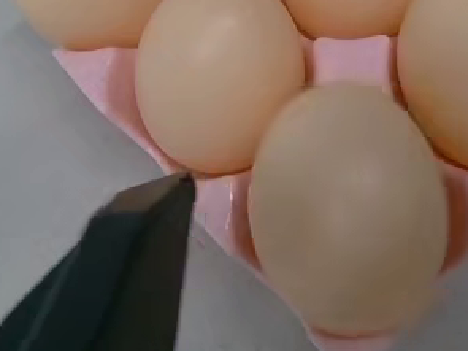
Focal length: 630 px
**How far should the jaws open to grab the corner egg?**
3.6 centimeters

**What is the Euclidean distance between the egg carton and the corner egg?**
4.2 centimeters

**What is the distance between the camera and the corner egg?**
10.2 centimeters

